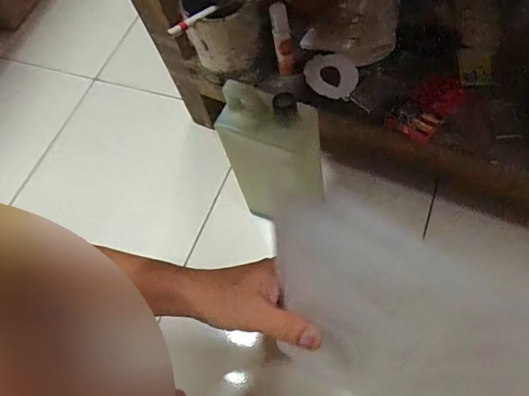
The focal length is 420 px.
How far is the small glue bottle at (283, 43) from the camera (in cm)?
48.6
